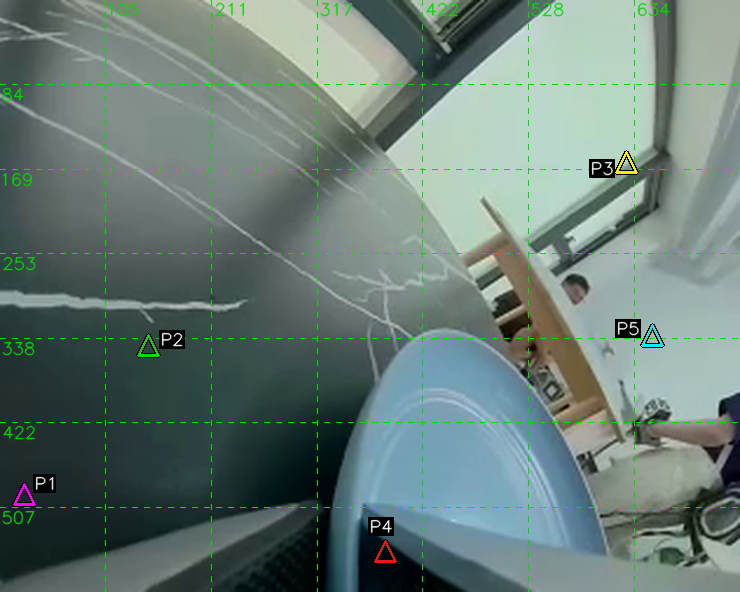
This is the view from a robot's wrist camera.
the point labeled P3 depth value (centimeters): 197.4
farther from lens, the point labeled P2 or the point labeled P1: point labeled P2
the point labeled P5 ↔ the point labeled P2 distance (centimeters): 384.7
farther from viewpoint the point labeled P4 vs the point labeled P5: point labeled P5
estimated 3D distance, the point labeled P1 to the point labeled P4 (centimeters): 8.9
